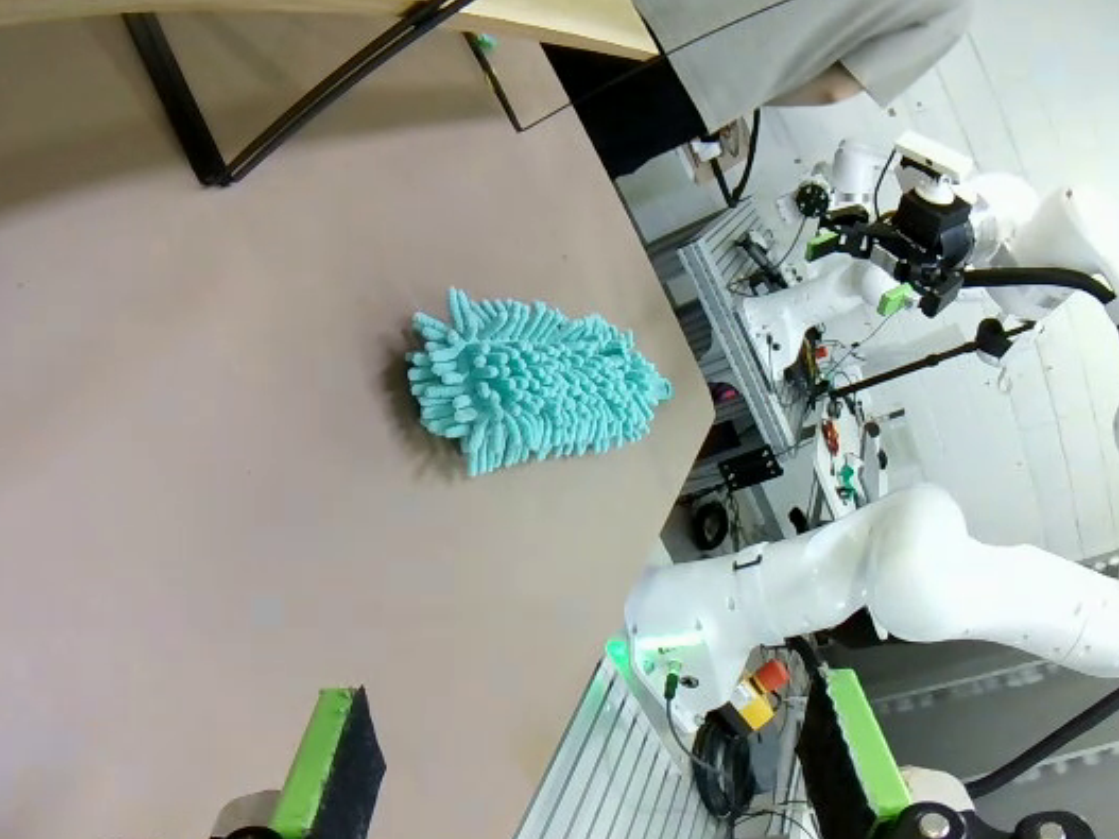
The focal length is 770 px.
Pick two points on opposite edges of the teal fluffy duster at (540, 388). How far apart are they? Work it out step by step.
True size ≈ 11.0 cm
Edge pixels: (525, 304), (553, 454)
Apparent size = sqrt((553 - 525)^2 + (454 - 304)^2) = 153 px
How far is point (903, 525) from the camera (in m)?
0.735
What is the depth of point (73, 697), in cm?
23.7
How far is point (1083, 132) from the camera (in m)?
2.094
